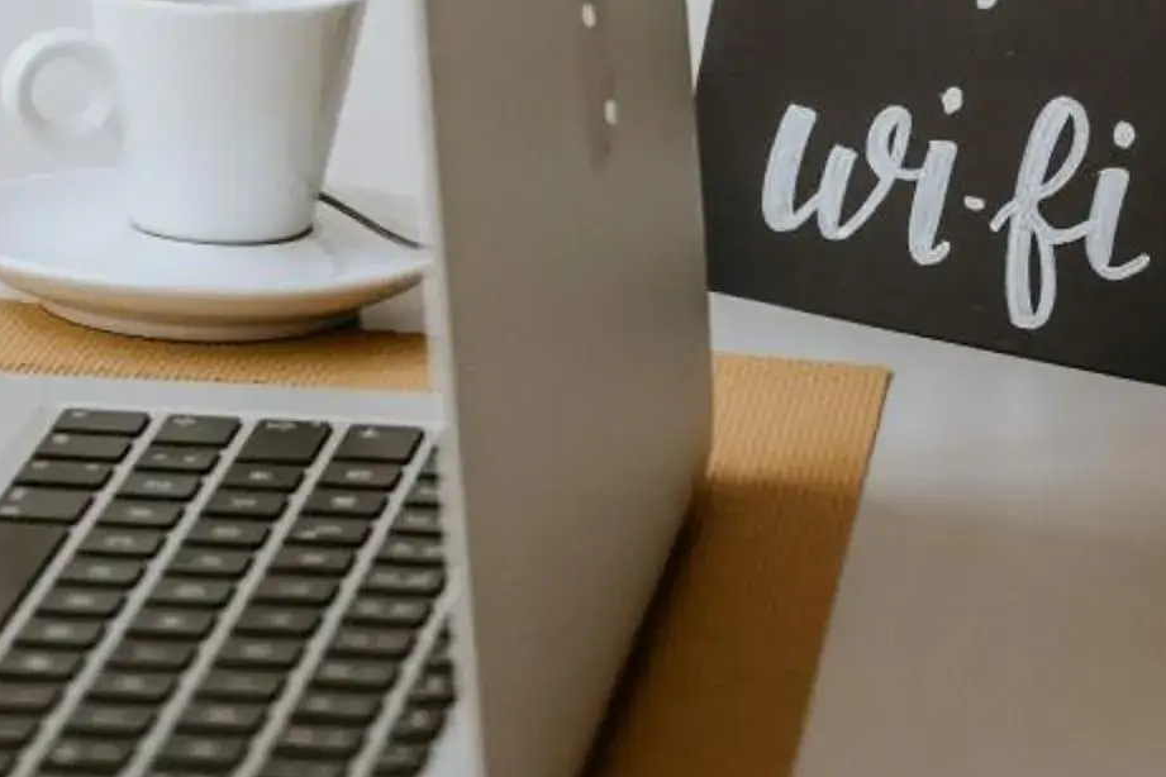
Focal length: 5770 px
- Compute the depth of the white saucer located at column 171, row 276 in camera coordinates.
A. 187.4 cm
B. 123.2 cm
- B
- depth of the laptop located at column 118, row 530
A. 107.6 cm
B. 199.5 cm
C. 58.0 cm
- A
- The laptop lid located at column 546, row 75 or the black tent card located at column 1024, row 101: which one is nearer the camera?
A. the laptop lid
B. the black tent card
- A
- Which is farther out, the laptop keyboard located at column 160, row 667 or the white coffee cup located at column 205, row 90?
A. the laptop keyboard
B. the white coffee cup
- B
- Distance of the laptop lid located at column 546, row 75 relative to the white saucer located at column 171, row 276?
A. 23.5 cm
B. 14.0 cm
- A
